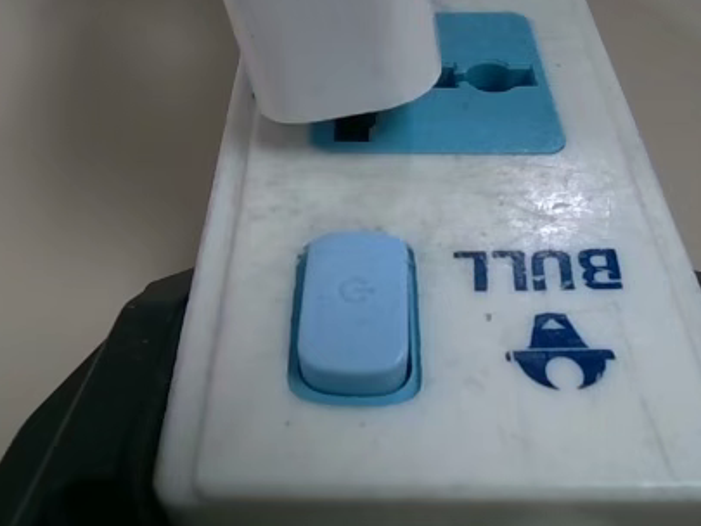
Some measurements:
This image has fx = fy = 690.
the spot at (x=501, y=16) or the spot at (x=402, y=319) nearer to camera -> Depth-wise, of the spot at (x=501, y=16) and the spot at (x=402, y=319), the nearer is the spot at (x=402, y=319).
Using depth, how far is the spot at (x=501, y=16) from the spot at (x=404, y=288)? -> As the crow flies, the spot at (x=501, y=16) to the spot at (x=404, y=288) is 5.7 centimetres.
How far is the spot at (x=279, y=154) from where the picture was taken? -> The estimated depth of the spot at (x=279, y=154) from the camera is 8.5 centimetres.
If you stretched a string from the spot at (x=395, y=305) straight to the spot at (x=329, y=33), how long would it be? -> The spot at (x=329, y=33) lies at a distance from the spot at (x=395, y=305) of about 3.0 centimetres.
